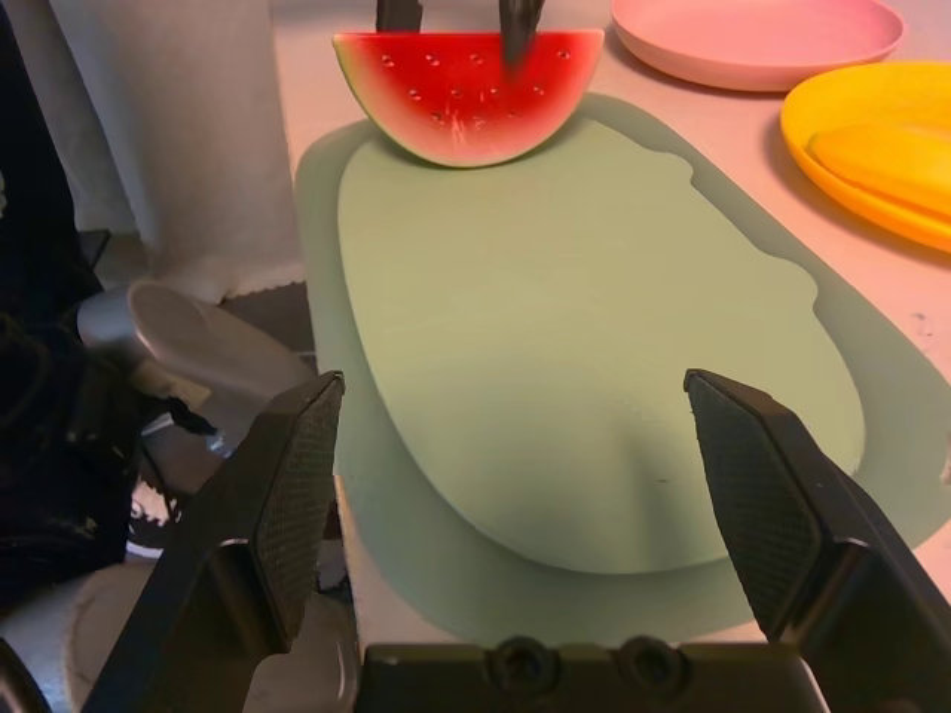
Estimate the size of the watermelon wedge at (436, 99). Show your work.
True size ≈ 11.1 cm
Endpoints: (358, 101), (579, 98)
Apparent size = √((579 - 358)² + (101 - 98)²) = 221 px
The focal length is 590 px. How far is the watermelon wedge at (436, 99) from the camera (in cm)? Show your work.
Depth = focal length · true size / apparent size = 590 · 11.1 / 221 = 29.6 cm
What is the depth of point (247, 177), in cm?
106.5
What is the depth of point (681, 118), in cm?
33.2
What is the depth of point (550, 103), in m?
0.295
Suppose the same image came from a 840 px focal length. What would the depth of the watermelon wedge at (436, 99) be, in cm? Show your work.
Depth = focal length · true size / apparent size = 840 · 11.1 / 221 = 42.2 cm
